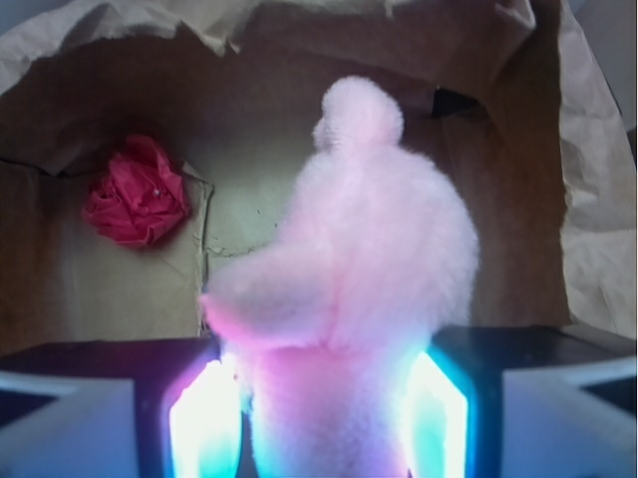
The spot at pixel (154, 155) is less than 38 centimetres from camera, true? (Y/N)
Y
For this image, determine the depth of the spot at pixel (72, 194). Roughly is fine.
22 centimetres
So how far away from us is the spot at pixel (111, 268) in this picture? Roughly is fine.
21 centimetres
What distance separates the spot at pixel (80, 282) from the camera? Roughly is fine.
21 centimetres
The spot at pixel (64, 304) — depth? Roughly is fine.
20 centimetres
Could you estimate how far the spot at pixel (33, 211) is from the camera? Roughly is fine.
19 centimetres
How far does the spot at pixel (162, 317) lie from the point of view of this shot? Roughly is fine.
21 centimetres
